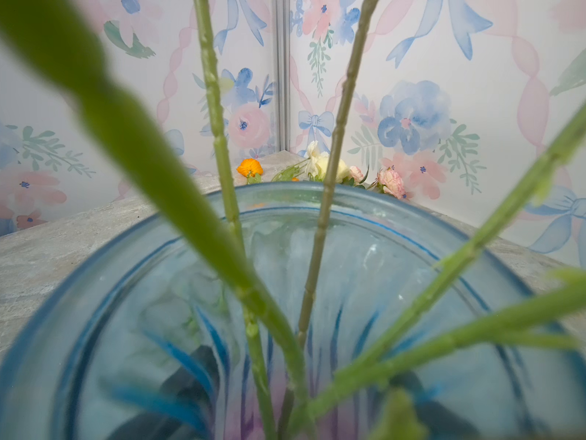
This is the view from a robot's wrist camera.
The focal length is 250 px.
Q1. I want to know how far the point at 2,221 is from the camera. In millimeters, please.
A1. Around 472 millimeters

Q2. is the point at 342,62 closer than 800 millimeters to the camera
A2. Yep

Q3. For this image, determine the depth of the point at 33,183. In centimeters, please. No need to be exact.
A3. Around 48 centimeters

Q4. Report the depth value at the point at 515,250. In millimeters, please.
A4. Around 409 millimeters

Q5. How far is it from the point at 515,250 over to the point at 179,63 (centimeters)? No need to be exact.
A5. Around 75 centimeters

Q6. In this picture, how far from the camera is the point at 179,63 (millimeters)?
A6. Around 561 millimeters

